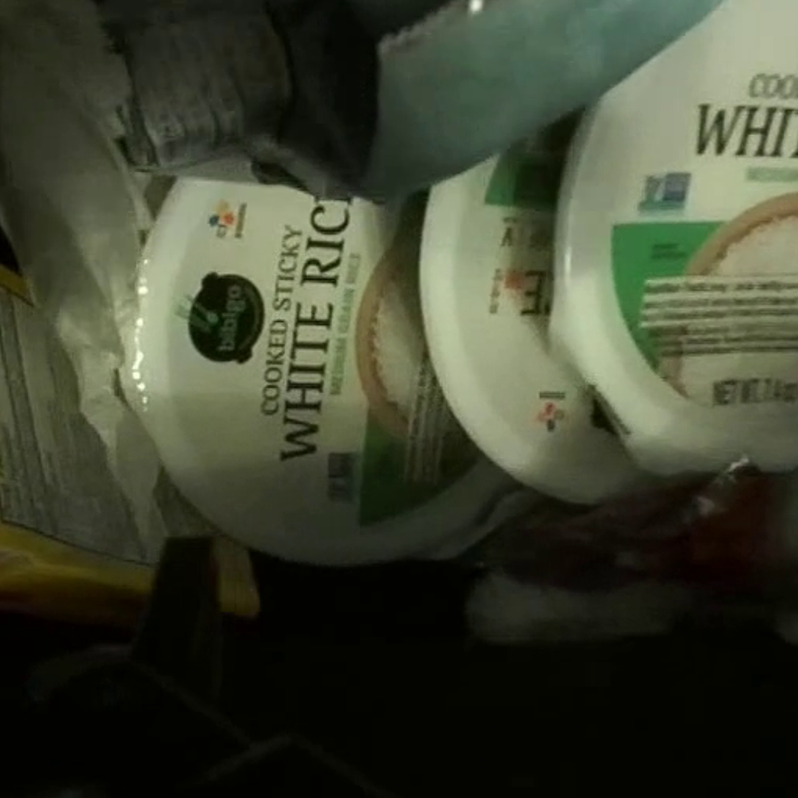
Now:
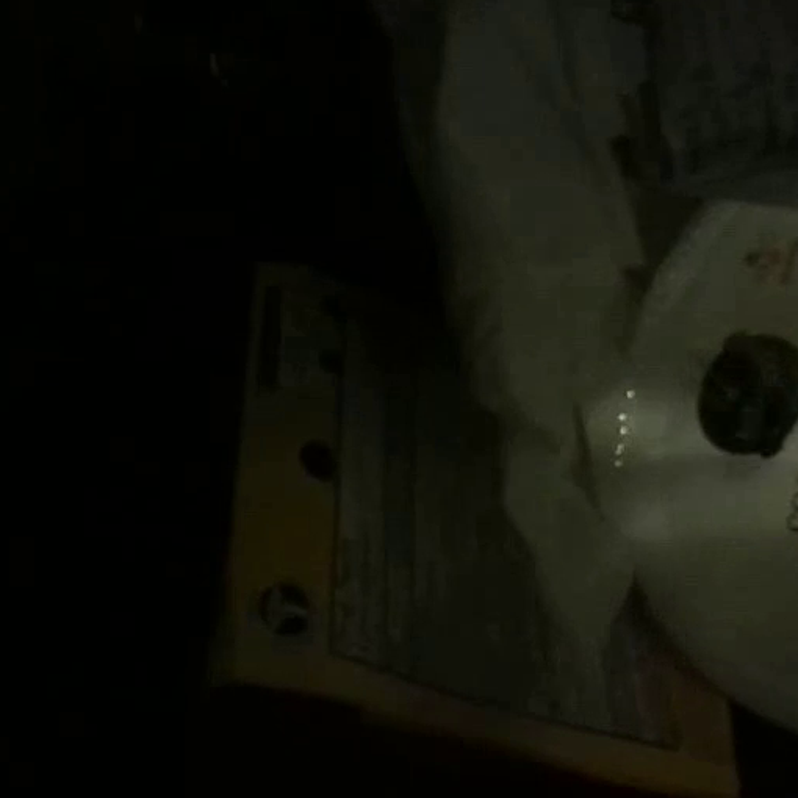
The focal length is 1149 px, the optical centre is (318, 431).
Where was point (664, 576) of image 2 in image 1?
[181, 458]
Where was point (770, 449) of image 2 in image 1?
[243, 357]
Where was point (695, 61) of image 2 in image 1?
[155, 85]
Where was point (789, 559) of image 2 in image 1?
[266, 434]
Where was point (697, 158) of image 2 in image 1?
[165, 151]
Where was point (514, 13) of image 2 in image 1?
[24, 48]
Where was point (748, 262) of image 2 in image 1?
[213, 222]
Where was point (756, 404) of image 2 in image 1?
[230, 324]
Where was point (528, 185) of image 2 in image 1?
[48, 172]
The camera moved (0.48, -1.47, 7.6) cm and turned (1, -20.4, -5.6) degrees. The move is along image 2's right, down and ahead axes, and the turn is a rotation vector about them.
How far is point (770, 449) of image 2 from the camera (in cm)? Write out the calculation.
Same point in image 1: (243, 357)
Lens distortion: small
Without the rotation = (243, 357) rotated by (-1, 20.4, 5.6) degrees = (668, 388)
Parallax in x = 668 - 770 = -102 px
Pixels from centre = 668 - 318 = 350 px
Depth = (focal length * move right - pixels from centre * move ahead) / parallax = (1149 * 0.48 - 350 * 7.6) / (-102) = (551.52 - 2660) / (-102) = -2108.48 / (-102) = 20.7 cm
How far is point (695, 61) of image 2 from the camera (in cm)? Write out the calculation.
Same point in image 1: (155, 85)
Lens distortion: small
Without the rotation = (155, 85) rotated by (-1, 20.4, 5.6) degrees = (603, 107)
Parallax in x = 603 - 695 = -92 px
Pixels from centre = 603 - 318 = 285 px
Depth = (focal length * move right - pixels from centre * move ahead) / parallax = (1149 * 0.48 - 285 * 7.6) / (-92) = (551.52 - 2166) / (-92) = -1614.48 / (-92) = 17.5 cm
